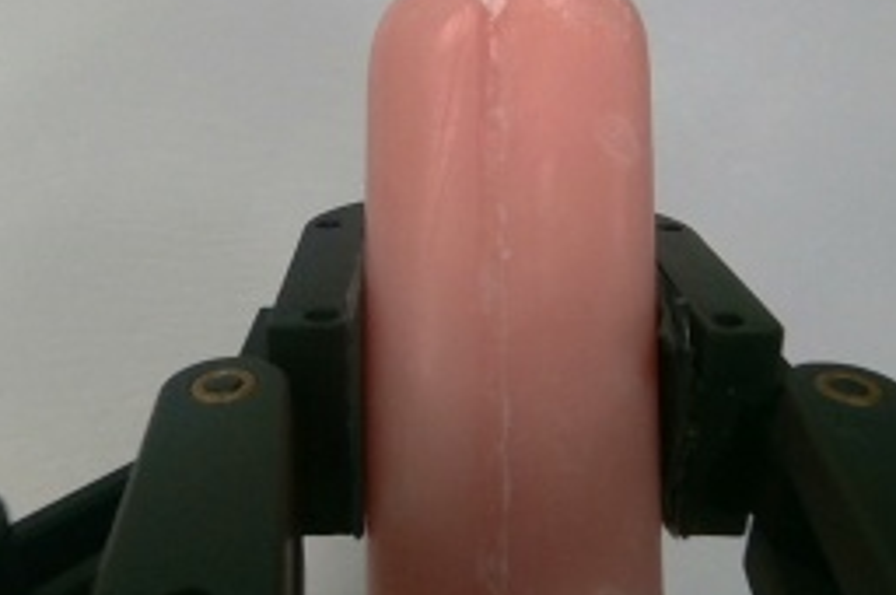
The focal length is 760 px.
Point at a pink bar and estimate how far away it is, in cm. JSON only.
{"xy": [512, 477], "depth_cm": 7.7}
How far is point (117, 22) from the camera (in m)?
0.200
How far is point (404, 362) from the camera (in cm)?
8.2
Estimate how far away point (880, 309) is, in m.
0.208
